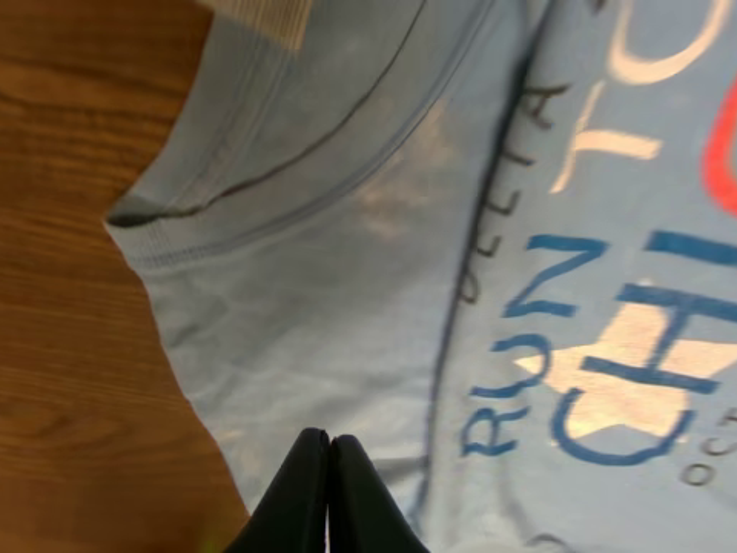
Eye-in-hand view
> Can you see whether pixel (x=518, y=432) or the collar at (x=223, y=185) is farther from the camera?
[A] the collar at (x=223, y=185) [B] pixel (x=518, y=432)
[B] pixel (x=518, y=432)
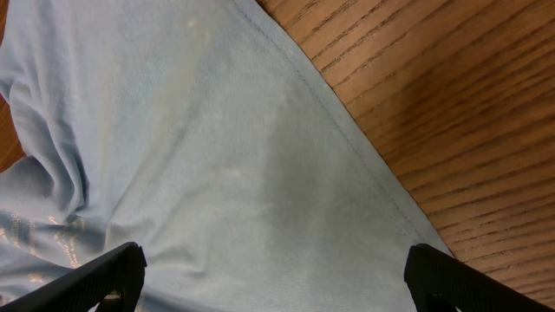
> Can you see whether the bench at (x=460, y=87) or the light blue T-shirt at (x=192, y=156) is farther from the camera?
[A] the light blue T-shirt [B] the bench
[A] the light blue T-shirt
